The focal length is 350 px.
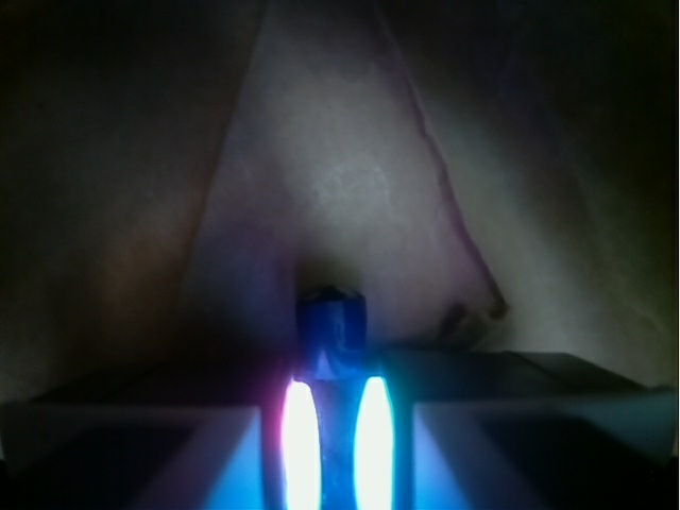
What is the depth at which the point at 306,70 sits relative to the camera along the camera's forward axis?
6.3cm

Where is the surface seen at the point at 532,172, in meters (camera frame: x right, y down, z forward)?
(0.041, -0.017, 0.066)

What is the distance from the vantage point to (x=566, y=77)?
0.06m

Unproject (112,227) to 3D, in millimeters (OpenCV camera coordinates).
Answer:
(-40, -6, 64)

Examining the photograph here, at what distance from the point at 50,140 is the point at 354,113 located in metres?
0.06

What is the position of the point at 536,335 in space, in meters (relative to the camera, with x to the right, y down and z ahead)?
(0.045, 0.016, 0.072)

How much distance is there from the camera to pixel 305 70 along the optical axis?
63 millimetres

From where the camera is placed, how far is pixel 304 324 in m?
0.07

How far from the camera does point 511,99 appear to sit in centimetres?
6.4

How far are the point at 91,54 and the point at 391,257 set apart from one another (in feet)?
0.22

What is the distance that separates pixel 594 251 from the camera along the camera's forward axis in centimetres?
6.8

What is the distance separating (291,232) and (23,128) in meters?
0.06

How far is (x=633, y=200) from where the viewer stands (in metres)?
0.06

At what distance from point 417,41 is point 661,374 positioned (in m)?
0.09

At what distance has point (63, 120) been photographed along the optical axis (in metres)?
0.06

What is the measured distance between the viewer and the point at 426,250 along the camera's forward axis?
0.07 m
